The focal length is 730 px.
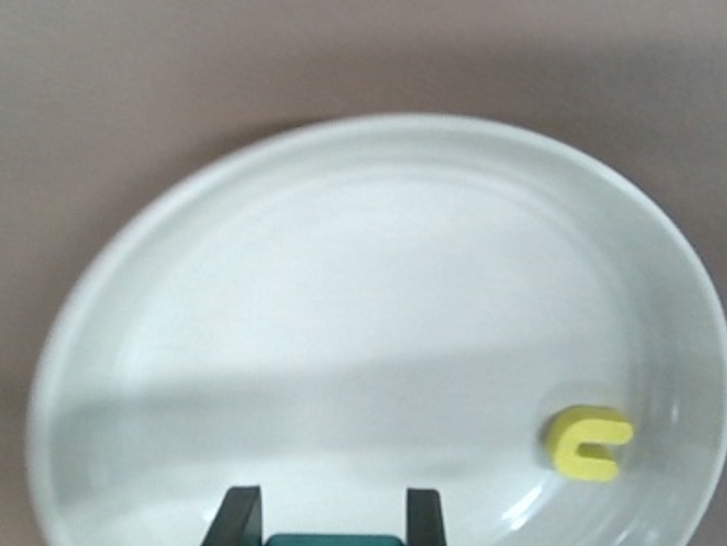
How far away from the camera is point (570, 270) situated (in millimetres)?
214

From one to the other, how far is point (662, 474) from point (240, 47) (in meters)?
0.186

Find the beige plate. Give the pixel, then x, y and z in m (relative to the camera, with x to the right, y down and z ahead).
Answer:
[380, 285], at (0.005, 0.004, 0.212)

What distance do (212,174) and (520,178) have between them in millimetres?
82

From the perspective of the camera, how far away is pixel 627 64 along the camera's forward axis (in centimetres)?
20.0

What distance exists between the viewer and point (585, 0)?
0.193m

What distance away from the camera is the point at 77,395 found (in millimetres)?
195

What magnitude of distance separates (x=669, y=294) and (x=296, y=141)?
0.388 ft

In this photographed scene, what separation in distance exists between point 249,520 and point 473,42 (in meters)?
0.133

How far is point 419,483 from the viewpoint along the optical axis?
239mm

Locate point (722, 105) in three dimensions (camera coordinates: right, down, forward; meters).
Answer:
(0.105, -0.049, 0.207)

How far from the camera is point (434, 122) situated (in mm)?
183

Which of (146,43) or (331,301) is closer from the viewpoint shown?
(146,43)

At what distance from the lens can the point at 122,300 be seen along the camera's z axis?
0.621 ft

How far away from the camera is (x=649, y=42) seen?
199 mm

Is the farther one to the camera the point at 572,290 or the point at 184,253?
the point at 572,290

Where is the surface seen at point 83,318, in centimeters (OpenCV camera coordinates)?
(-7.1, 1.2, 18.4)
